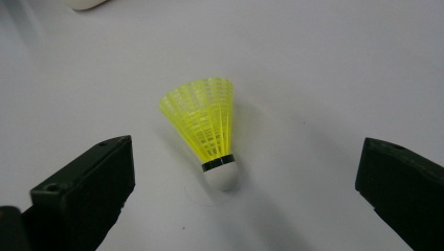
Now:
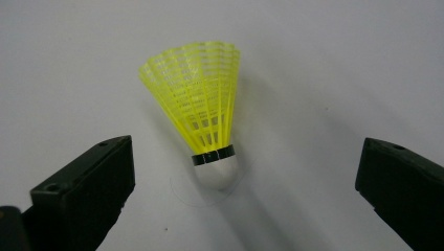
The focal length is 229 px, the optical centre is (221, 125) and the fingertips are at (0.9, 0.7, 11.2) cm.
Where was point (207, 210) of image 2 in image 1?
[216, 209]
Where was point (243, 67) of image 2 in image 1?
[236, 96]
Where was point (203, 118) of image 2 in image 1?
[209, 134]
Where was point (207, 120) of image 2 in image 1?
[212, 135]
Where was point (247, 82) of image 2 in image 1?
[240, 107]
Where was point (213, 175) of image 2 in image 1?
[218, 177]
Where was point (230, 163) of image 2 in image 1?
[232, 167]
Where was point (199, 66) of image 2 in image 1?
[204, 95]
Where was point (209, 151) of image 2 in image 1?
[215, 158]
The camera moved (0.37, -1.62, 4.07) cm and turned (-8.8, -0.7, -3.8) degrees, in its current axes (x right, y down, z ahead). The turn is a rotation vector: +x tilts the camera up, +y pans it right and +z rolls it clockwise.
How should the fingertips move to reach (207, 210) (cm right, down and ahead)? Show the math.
Match in image 1: (216, 209)
Lens distortion: small
Without the rotation = (216, 209) rotated by (8.8, 0.7, 3.8) degrees = (215, 171)
Shift in y = 171 − 210 = -39 px
Pixels from centre = 171 − 125 = 46 px
Depth = (focal length × move down − pixels from centre × move ahead) ÷ shift = (229 × (-1.62) − 46 × 4.07) ÷ (-39) = (-370.98 − 187.22) ÷ (-39) = -558.2 ÷ (-39) = 14.3 cm
Right of the camera = (x − centre x) × depth ÷ focal length = (207 − 221) × 14.3 ÷ 229 = -0.9 cm
Down from the camera = (y − centre y) × depth ÷ focal length = (210 − 125) × 14.3 ÷ 229 = 5.3 cm
Offset = (right, down, depth) − fingertips = (-0.9, 5.3, 14.3) − (0.9, 0.7, 11.2) = (-1.8, 4.6, 3.1) cm
Is that point where the fingertips would close? no
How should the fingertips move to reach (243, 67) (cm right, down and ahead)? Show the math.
Match in image 1: (236, 96)
Lens distortion: small
Without the rotation = (236, 96) rotated by (8.8, 0.7, 3.8) degrees = (242, 60)
Shift in y = 60 − 67 = -7 px, too small to triangulate
Depth by eye ≈ 17.5 cm
Right of the camera = (x − centre x) × depth ÷ focal length = (243 − 221) × 17.5 ÷ 229 = 1.7 cm
Down from the camera = (y − centre y) × depth ÷ focal length = (67 − 125) × 17.5 ÷ 229 = -4.4 cm
Offset = (right, down, depth) − fingertips = (1.7, -4.4, 17.5) − (0.9, 0.7, 11.2) = (0.8, -5.1, 6.3) cm
Is that point where the fingertips would close? no
